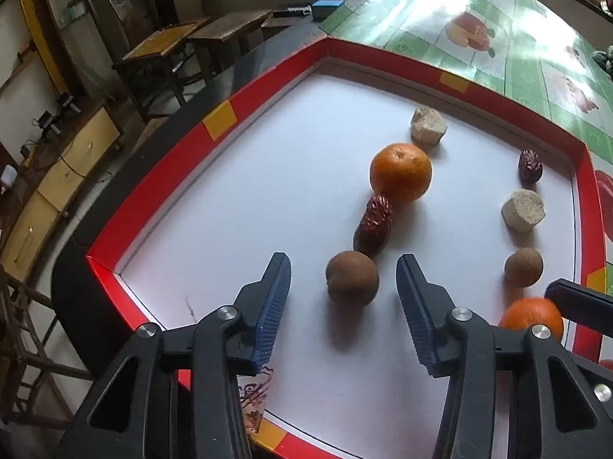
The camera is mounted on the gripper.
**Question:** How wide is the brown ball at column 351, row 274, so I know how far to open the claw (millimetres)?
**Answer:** Approx. 22 millimetres.

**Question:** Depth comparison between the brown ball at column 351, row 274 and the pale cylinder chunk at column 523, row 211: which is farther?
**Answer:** The pale cylinder chunk.

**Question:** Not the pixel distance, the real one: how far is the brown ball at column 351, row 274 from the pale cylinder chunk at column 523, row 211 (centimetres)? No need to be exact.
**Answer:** Approx. 11 centimetres.

